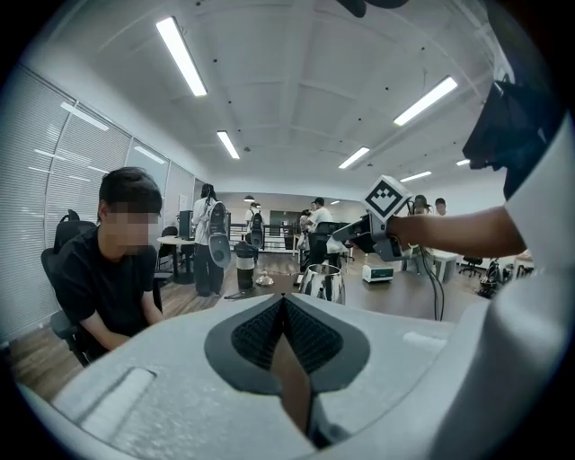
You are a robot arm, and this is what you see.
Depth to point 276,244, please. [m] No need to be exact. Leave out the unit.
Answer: 5.0
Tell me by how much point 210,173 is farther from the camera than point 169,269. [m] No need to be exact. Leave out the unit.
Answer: 2.0
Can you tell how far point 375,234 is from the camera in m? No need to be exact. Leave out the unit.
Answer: 0.2
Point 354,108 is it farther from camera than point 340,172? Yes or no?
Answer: No
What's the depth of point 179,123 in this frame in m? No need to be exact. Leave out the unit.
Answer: 2.1
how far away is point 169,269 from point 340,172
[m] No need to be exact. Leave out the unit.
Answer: 5.7
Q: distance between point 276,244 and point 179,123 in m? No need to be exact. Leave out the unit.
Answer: 4.6
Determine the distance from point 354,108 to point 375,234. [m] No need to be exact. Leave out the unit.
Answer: 3.6
